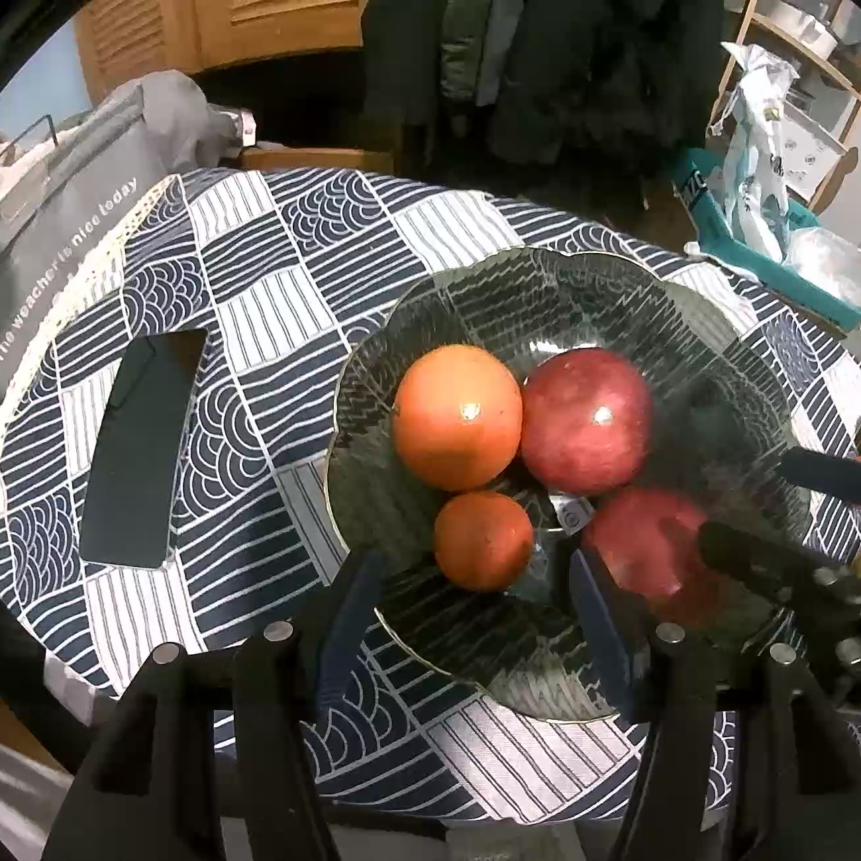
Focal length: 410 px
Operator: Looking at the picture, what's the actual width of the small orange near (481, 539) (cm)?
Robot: roughly 4.1 cm
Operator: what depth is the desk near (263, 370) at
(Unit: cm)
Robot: roughly 22.1 cm
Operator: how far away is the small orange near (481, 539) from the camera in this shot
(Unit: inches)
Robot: roughly 6.1 in
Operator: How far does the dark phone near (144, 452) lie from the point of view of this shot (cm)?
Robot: roughly 18.2 cm
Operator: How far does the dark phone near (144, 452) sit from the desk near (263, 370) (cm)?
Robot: roughly 9.1 cm
